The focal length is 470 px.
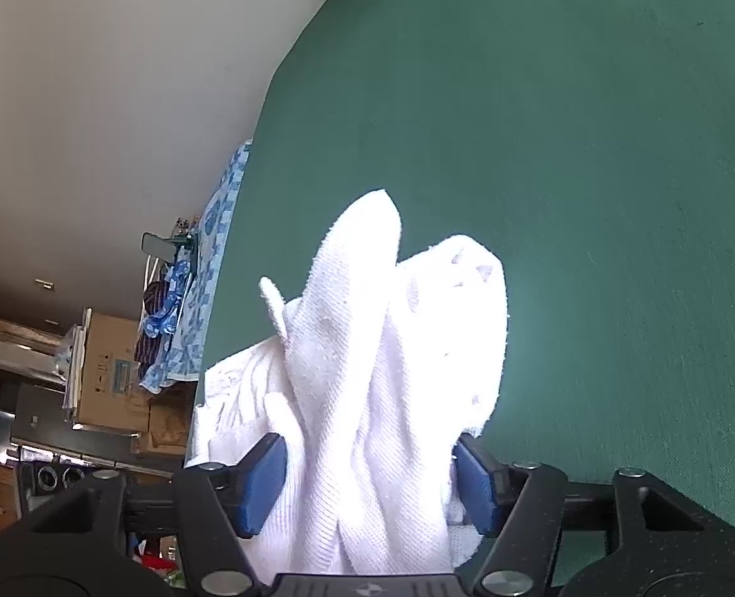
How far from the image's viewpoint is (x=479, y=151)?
0.22 metres

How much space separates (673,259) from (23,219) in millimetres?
1598

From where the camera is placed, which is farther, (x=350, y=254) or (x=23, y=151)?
(x=23, y=151)

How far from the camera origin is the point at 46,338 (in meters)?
1.58

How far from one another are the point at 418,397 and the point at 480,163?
0.13 m

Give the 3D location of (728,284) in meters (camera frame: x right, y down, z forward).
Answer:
(0.099, -0.006, 0.104)

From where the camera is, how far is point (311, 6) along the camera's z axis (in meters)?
0.66

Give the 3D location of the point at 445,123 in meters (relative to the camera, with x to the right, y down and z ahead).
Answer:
(0.043, -0.099, 0.256)

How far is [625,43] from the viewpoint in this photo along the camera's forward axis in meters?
0.15

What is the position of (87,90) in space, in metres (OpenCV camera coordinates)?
(-0.574, -0.439, 0.805)

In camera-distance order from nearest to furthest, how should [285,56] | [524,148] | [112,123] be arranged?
[524,148], [285,56], [112,123]

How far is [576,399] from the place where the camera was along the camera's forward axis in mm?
140

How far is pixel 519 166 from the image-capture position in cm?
19.4

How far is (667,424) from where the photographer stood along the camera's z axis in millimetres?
111

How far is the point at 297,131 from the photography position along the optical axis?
0.52 m

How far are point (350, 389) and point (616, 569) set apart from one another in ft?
0.31

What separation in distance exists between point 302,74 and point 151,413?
101.8 centimetres

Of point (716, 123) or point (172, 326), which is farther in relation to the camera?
point (172, 326)

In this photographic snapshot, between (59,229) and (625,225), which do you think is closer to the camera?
(625,225)

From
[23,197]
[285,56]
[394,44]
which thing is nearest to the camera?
[394,44]

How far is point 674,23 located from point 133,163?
1.14 meters

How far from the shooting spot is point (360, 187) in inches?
12.95

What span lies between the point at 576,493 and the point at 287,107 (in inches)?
24.08
